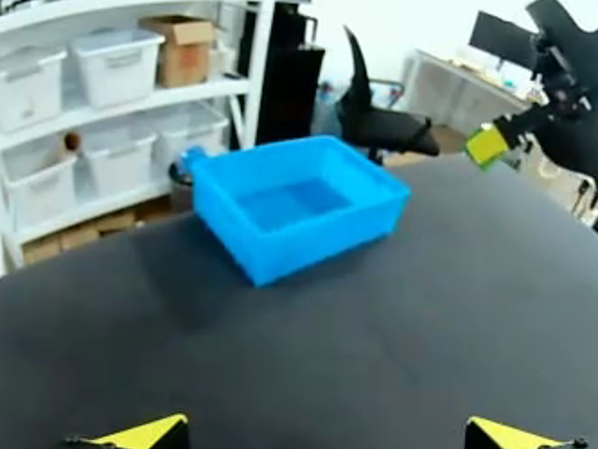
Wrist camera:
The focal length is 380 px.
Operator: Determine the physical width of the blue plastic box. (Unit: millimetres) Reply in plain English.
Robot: The breadth of the blue plastic box is about 250 mm.
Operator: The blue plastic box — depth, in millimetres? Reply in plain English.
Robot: In this image, the depth of the blue plastic box is roughly 518 mm.
